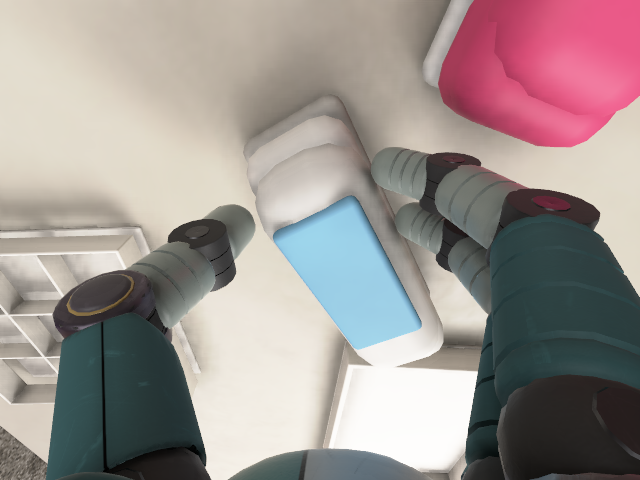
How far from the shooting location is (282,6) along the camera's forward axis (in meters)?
0.193

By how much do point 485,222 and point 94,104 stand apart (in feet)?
0.899

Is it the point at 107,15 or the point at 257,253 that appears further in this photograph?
the point at 257,253

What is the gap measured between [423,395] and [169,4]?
0.509m

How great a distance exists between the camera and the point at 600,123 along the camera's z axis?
15.4 cm

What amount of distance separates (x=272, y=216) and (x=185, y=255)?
0.178 ft

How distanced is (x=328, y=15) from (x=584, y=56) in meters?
0.144

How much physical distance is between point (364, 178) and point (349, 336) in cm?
12.0

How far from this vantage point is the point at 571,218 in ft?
0.318

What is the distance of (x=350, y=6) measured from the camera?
193 mm

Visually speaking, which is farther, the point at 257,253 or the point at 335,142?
the point at 257,253

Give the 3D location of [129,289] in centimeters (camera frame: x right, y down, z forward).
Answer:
(-7.8, 2.0, 12.3)

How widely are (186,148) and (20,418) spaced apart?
1.843 feet

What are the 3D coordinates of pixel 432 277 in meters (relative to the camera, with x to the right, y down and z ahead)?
(0.120, 0.040, 0.318)

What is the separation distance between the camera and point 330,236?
0.579 ft

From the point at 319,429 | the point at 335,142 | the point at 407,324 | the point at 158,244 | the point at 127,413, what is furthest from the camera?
the point at 319,429

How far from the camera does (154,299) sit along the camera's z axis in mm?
129

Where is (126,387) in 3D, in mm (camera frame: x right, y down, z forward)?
(-57, 43, 88)

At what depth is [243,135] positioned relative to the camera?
0.237 meters

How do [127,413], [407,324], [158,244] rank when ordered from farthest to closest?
[158,244], [407,324], [127,413]

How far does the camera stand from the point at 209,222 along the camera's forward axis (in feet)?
0.569

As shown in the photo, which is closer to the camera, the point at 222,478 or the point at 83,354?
the point at 83,354

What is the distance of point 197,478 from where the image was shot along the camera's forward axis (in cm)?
7.6
